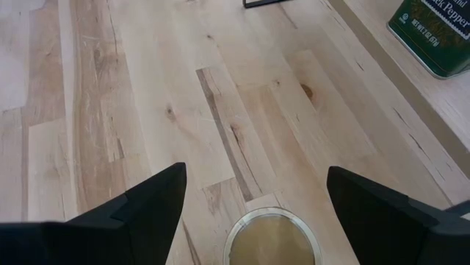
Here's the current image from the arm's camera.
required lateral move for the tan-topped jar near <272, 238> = right
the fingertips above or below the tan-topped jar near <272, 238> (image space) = above
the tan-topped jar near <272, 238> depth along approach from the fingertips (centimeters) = 2
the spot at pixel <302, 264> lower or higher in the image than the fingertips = lower
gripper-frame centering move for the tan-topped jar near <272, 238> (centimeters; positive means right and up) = [1, -6]
